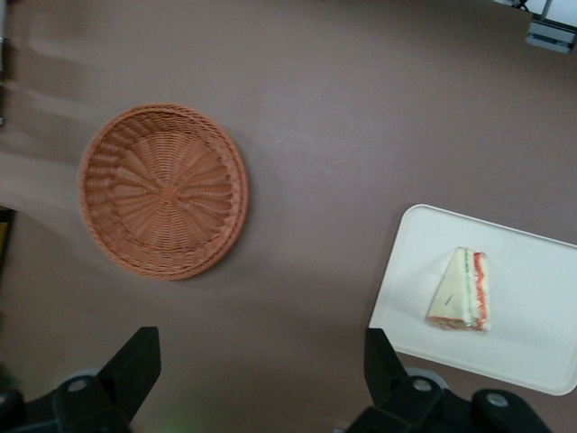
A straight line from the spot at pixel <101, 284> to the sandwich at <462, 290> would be 0.65 m long.
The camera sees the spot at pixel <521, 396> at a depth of 0.63 m.
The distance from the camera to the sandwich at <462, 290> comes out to 0.59 m.
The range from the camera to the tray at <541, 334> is 0.61 m.
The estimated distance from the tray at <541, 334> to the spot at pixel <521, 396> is 0.12 m.
